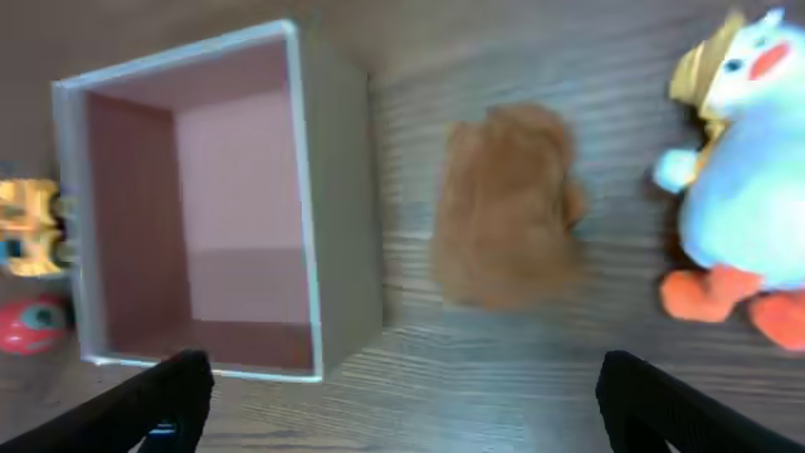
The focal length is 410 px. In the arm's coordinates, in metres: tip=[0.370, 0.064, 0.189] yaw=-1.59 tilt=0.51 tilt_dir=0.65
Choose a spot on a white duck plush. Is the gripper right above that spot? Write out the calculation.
White duck plush: at (749, 189)
Spot straight below the gripper: (493, 268)
Offset right in the picture ~ 0.118 m
Offset up in the picture ~ 0.048 m
Picture right, in the arm's axes = (cos(yaw), sin(yaw)) = (cos(-1.59), sin(-1.59)) = (-0.019, -1.000)
Picture up, in the arm's axes = (-sin(yaw), cos(yaw)) = (1.000, -0.019)
Move = offset right * picture right + offset up * picture up = 0.118 * (-0.019, -1.000) + 0.048 * (1.000, -0.019) = (0.046, -0.119) m
Target = tip + move = (0.370, 0.064) + (0.046, -0.119) = (0.416, -0.055) m
Distance to move = sqrt(0.046**2 + (-0.119)**2) = 0.128 m
Lined up (within 0.02 m)? 0.128 >= 0.02, so no
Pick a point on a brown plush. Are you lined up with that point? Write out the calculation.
Brown plush: at (511, 206)
Spot straight below the gripper: (493, 268)
Offset right in the picture ~ 0.011 m
Offset up in the picture ~ 0.041 m
Picture right, in the arm's axes = (cos(yaw), sin(yaw)) = (cos(-1.59), sin(-1.59)) = (-0.019, -1.000)
Picture up, in the arm's axes = (-sin(yaw), cos(yaw)) = (1.000, -0.019)
Move = offset right * picture right + offset up * picture up = 0.011 * (-0.019, -1.000) + 0.041 * (1.000, -0.019) = (0.041, -0.012) m
Target = tip + move = (0.370, 0.064) + (0.041, -0.012) = (0.411, 0.052) m
Distance to move = sqrt(0.041**2 + (-0.012)**2) = 0.043 m
Lined up (within 0.02 m)? 0.043 >= 0.02, so no
